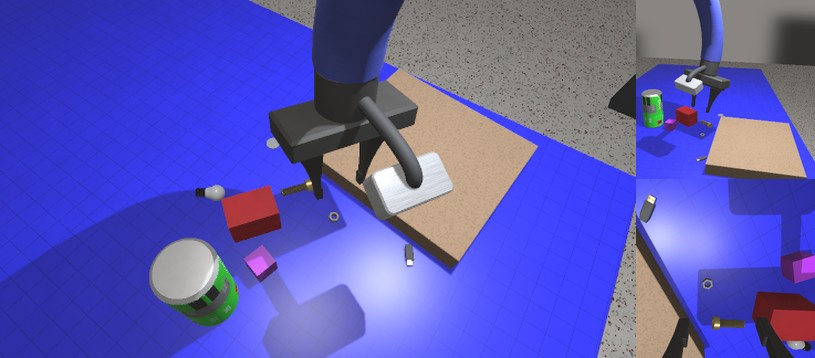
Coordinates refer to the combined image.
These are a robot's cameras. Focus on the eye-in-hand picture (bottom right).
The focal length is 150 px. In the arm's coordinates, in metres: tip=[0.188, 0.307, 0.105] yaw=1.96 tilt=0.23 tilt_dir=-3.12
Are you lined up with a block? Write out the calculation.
Block: pixel (789, 315)
Where the gripper would land: (709, 275)
Gap right in the picture ≈ 0.091 m
Gap up in the picture ≈ -0.035 m
Picture right, in the arm's axes = (cos(yaw), sin(yaw)) = (cos(1.96), sin(1.96)) = (-0.379, 0.925)
Picture up, in the arm's axes = (-sin(yaw), cos(yaw)) = (-0.925, -0.379)
Move = gap right × picture right + gap up × picture up = 0.091 × (-0.379, 0.925) + (-0.035) × (-0.925, -0.379) = (-0.002, 0.097) m
Target = tip + move = (0.188, 0.307) + (-0.002, 0.097) = (0.186, 0.404) m
Length of the move = √((-0.002)² + 0.097²) = 0.097 m
Lined up (within 0.02 m)? 0.097 ≥ 0.02, so no
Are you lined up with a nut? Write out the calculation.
Nut: pixel (707, 286)
Where the gripper would land: (709, 275)
Gap right in the picture ≈ -0.003 m
Gap up in the picture ≈ -0.014 m
Picture right, in the arm's axes = (cos(yaw), sin(yaw)) = (cos(1.96), sin(1.96)) = (-0.379, 0.925)
Picture up, in the arm's axes = (-sin(yaw), cos(yaw)) = (-0.925, -0.379)
Move = gap right × picture right + gap up × picture up = -0.003 × (-0.379, 0.925) + (-0.014) × (-0.925, -0.379) = (0.014, 0.003) m
Target = tip + move = (0.188, 0.307) + (0.014, 0.003) = (0.202, 0.310) m
Length of the move = √(0.014² + 0.003²) = 0.014 m
Lined up (within 0.02 m)? 0.014 < 0.02, so yes
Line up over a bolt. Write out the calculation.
Bolt: pixel (726, 323)
Where the gripper would land: (709, 275)
Gap right in the picture ≈ 0.024 m
Gap up in the picture ≈ -0.068 m
Picture right, in the arm's axes = (cos(yaw), sin(yaw)) = (cos(1.96), sin(1.96)) = (-0.379, 0.925)
Picture up, in the arm's axes = (-sin(yaw), cos(yaw)) = (-0.925, -0.379)
Move = gap right × picture right + gap up × picture up = 0.024 × (-0.379, 0.925) + (-0.068) × (-0.925, -0.379) = (0.054, 0.048) m
Target = tip + move = (0.188, 0.307) + (0.054, 0.048) = (0.242, 0.355) m
Length of the move = √(0.054² + 0.048²) = 0.072 m
Lined up to begin with (within 0.02 m)? 0.072 ≥ 0.02, so no
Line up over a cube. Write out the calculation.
Cube: pixel (798, 266)
Where the gripper would land: (709, 275)
Gap right in the picture ≈ 0.105 m
Gap up in the picture ≈ 0.019 m
Picture right, in the arm's axes = (cos(yaw), sin(yaw)) = (cos(1.96), sin(1.96)) = (-0.379, 0.925)
Picture up, in the arm's axes = (-sin(yaw), cos(yaw)) = (-0.925, -0.379)
Move = gap right × picture right + gap up × picture up = 0.105 × (-0.379, 0.925) + 0.019 × (-0.925, -0.379) = (-0.057, 0.090) m
Target = tip + move = (0.188, 0.307) + (-0.057, 0.090) = (0.131, 0.397) m
Length of the move = √((-0.057)² + 0.090²) = 0.107 m
Lined up to begin with (within 0.02 m)? 0.107 ≥ 0.02, so no
